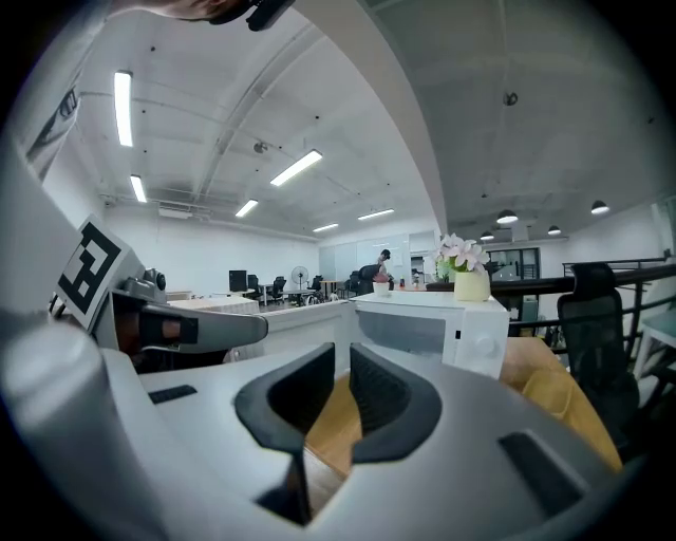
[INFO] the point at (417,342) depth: 22 in
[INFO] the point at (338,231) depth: 215 in
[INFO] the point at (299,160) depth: 81 in
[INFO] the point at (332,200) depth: 166 in
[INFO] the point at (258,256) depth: 181 in
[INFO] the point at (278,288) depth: 174 in
